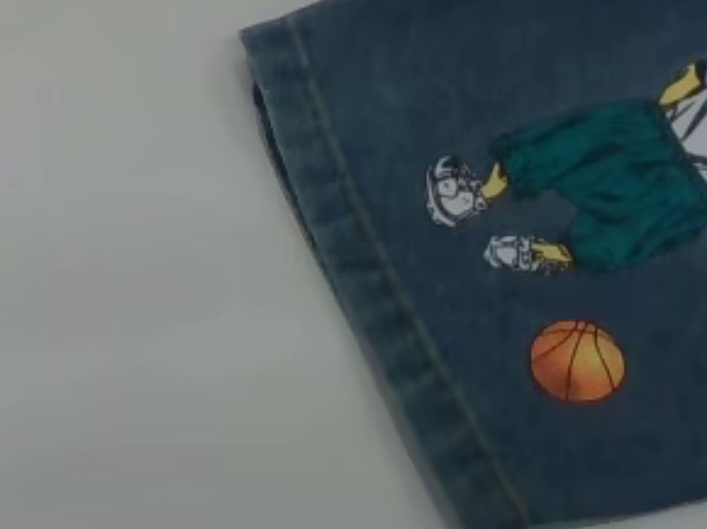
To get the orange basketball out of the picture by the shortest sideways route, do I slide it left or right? Right.
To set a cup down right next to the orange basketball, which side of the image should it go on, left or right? Right.
